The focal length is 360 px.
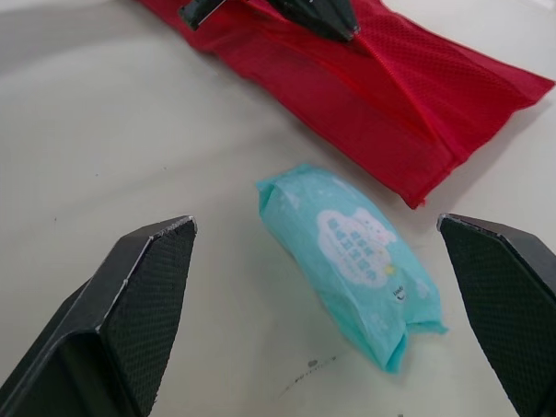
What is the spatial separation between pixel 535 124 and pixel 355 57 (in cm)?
13.3

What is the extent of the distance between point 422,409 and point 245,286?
8.2 cm

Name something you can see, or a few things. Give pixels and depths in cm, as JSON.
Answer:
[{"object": "wipes", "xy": [353, 253], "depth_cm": 14.9}]

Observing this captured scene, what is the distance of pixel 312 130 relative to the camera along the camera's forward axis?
0.706ft

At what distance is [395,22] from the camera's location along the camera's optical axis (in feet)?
0.827

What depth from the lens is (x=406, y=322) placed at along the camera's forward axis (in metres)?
0.138

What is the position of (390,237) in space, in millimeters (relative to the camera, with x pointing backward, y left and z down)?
(-153, -49, 12)

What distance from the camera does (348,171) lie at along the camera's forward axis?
0.659 ft

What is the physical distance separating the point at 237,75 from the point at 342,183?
121mm

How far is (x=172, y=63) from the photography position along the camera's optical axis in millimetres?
245

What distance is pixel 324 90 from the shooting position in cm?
21.5

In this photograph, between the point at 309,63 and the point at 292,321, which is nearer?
the point at 292,321

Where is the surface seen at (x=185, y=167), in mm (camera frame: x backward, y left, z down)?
(-192, 50, -23)

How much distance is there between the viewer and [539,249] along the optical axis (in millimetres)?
71

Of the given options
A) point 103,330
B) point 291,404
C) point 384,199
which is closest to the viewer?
point 103,330

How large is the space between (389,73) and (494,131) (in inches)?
3.05

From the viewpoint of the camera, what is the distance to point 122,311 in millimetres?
62

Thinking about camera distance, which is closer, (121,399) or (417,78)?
(121,399)
